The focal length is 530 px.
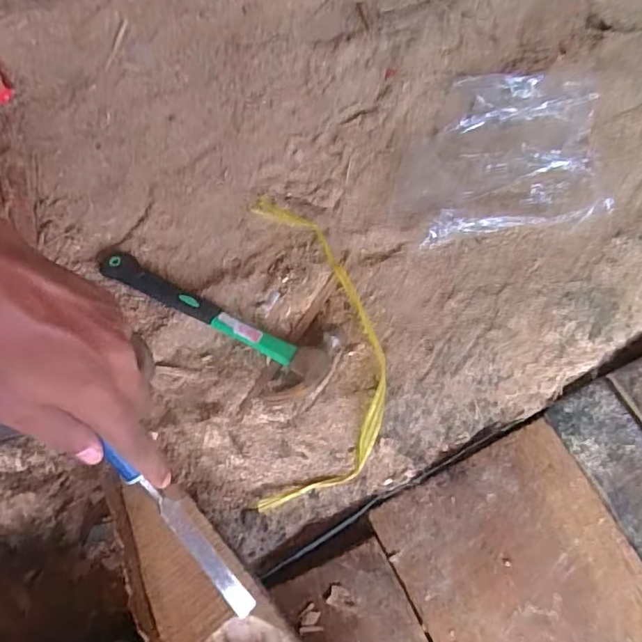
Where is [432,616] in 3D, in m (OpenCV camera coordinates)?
(0.090, 0.240, 0.427)

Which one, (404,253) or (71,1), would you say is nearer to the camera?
(404,253)

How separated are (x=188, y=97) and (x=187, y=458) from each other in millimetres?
440

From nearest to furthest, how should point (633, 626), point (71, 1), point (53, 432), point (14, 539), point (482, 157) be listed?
1. point (53, 432)
2. point (633, 626)
3. point (14, 539)
4. point (482, 157)
5. point (71, 1)

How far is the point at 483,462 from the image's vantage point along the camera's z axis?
0.47 m

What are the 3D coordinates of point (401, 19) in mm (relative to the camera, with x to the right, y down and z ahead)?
(103, -388, 676)

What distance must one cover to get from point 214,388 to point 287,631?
21.7cm

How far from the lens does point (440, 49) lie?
662mm

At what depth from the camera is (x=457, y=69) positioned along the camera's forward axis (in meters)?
0.65

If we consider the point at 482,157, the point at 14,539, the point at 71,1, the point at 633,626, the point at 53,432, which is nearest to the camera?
the point at 53,432

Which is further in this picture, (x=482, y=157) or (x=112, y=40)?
(x=112, y=40)

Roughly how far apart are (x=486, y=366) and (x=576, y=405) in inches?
3.54

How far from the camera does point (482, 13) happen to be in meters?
0.68

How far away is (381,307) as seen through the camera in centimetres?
53.6

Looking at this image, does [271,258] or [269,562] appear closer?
[269,562]

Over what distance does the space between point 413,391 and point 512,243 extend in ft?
0.66

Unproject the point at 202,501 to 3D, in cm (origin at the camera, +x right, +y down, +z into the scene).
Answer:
(-10.4, 15.9, 46.2)

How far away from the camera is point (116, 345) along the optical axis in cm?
28.9

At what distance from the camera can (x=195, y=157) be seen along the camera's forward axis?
615mm

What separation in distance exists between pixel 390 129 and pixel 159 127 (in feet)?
0.91

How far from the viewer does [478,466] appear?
1.544 feet

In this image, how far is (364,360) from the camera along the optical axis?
511 mm

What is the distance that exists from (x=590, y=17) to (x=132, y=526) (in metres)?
0.80
